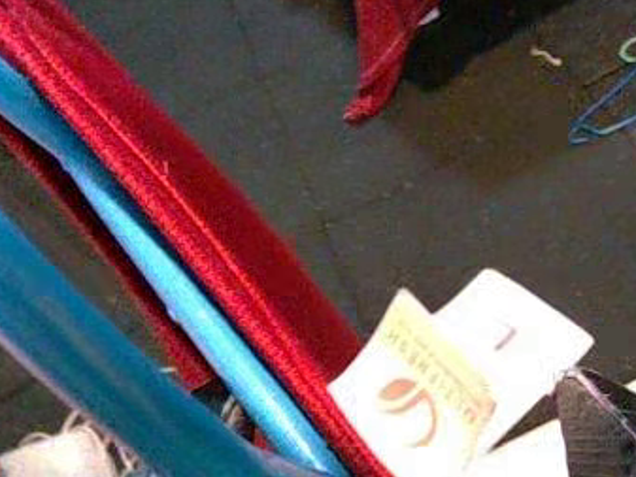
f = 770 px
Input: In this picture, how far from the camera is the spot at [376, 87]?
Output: ~53.3 inches.
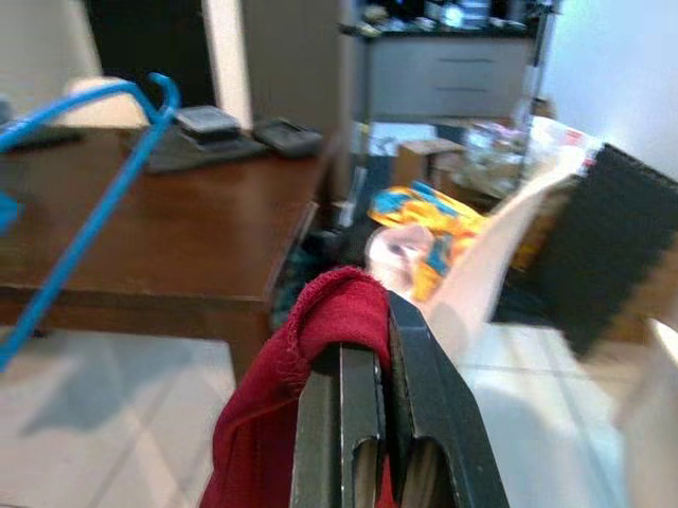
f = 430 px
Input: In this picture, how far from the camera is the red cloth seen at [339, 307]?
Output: ~3.4 inches.
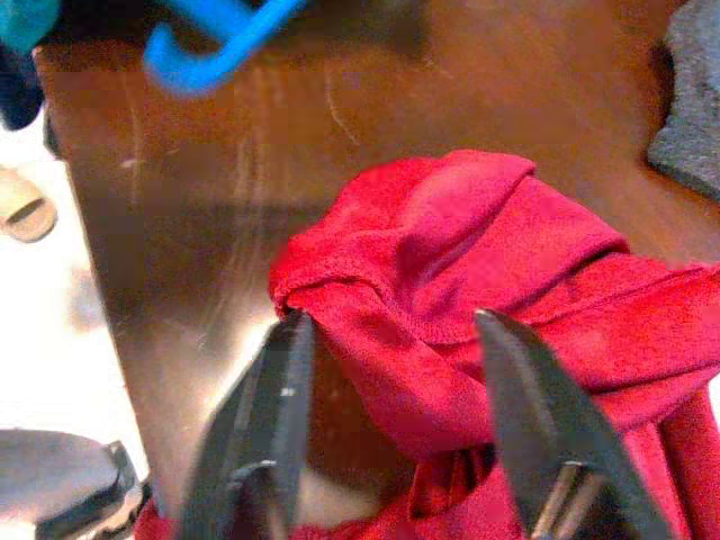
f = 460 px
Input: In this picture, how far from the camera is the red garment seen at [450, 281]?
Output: ~6.4 inches.
